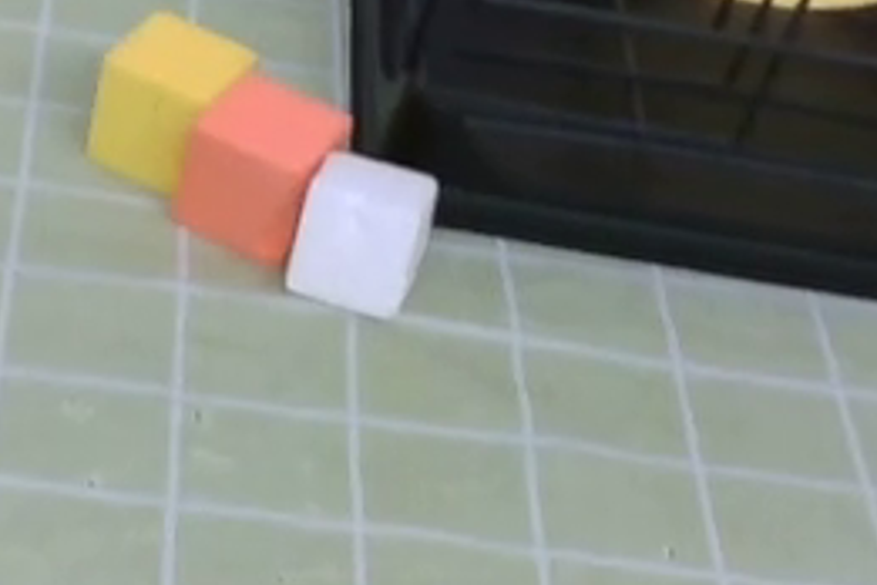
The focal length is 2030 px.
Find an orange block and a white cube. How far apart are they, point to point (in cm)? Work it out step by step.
Orange block: at (260, 142), depth ≈ 55.7 cm
White cube: at (371, 210), depth ≈ 54.8 cm
Difference in the image plane ≈ 3.5 cm
Depth difference = 55.7 − 54.8 = 0.9 cm
Straight-line distance = √(difference in the image plane² + depth difference²) = √(3.5² + 0.9²) = 3.6 cm
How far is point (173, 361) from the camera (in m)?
0.539
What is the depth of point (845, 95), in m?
0.645
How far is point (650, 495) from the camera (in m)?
0.538
